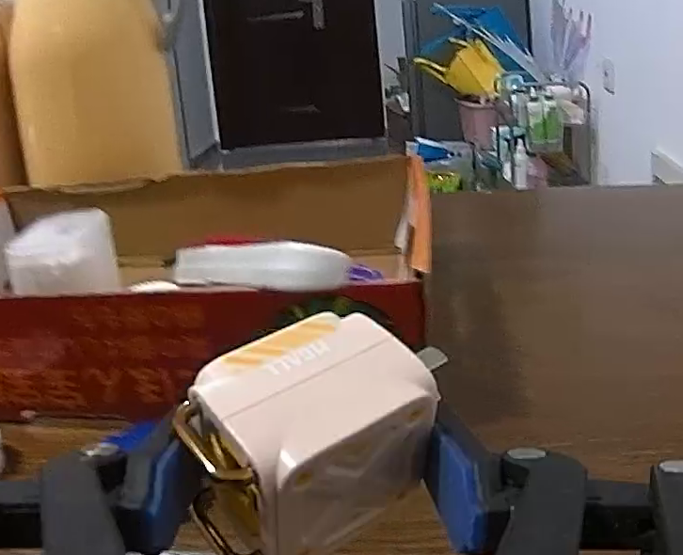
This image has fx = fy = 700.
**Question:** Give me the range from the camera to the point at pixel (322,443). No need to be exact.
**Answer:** 113 millimeters

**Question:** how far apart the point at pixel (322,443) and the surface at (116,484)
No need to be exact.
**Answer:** 34 millimeters

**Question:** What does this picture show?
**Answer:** My gripper is holding a small pale, boxy object with a metal loop in front of an open cardboard box on a brown table.

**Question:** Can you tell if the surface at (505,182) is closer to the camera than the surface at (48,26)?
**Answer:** nope

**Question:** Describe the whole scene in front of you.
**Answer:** Between my gripper's jaws is a pale, rounded boxy item with a gold-coloured metal loop, held above a brown wooden table. Behind it is an open red cardboard box with a few white items inside, and a large yellow object stands behind the box. Further back there are a dark door and a cluttered cart with bottles and colourful items.

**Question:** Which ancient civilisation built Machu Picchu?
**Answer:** The Inca built Machu Picchu in the 15th century.

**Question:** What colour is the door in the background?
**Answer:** Dark brown, almost black

